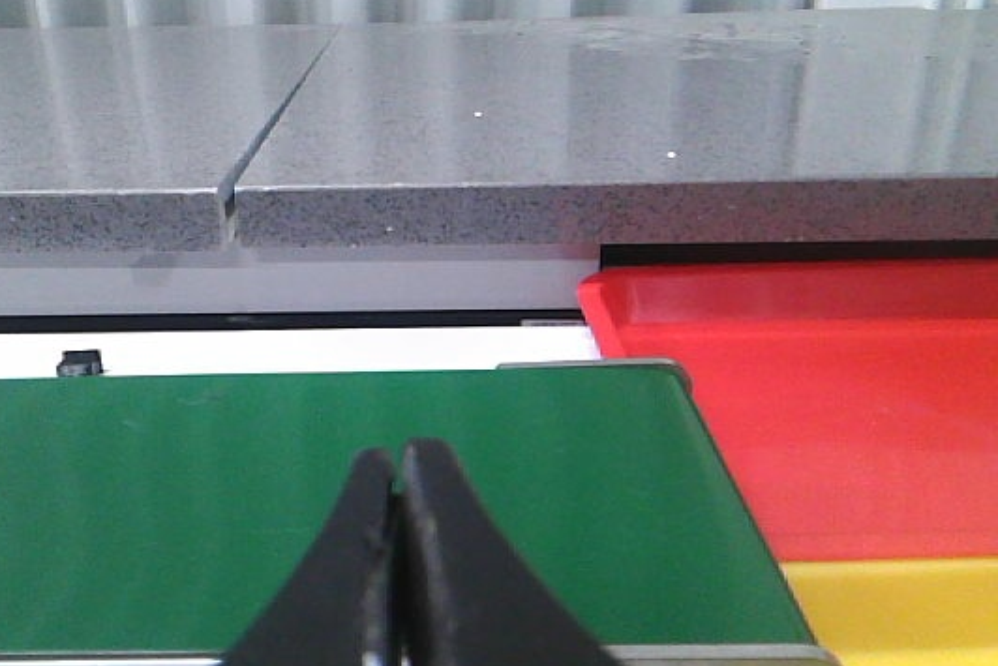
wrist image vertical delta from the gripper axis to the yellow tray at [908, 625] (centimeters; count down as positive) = 15.4
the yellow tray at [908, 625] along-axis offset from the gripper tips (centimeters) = 15.1
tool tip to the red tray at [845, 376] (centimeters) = 43.1
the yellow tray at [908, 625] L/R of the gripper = right
